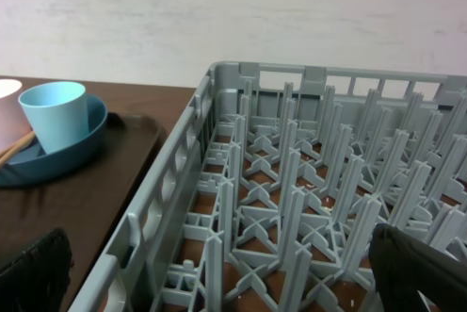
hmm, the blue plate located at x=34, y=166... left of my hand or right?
Left
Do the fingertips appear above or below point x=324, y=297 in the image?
Above
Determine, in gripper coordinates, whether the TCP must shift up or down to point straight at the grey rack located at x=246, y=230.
Down
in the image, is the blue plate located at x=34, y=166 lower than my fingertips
Nope
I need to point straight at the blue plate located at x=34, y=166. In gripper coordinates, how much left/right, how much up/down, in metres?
Left: 0.199 m, down: 0.094 m
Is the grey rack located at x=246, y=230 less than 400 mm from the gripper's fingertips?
Yep
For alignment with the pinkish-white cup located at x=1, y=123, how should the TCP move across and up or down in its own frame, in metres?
Left: 0.262 m, down: 0.063 m
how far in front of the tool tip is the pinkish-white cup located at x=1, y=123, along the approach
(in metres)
0.275 m
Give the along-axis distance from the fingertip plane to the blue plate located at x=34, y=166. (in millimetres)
220 mm
